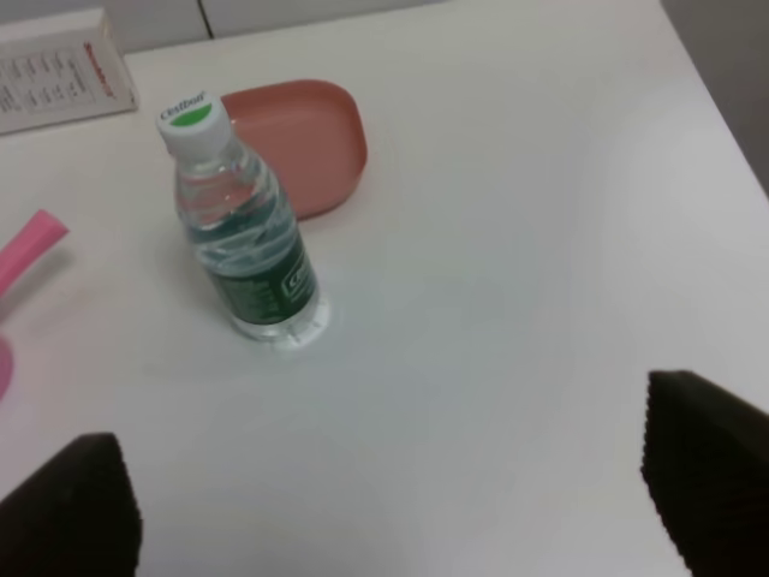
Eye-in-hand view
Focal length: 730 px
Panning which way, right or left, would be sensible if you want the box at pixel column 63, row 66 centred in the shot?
left

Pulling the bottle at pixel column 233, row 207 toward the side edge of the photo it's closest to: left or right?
left

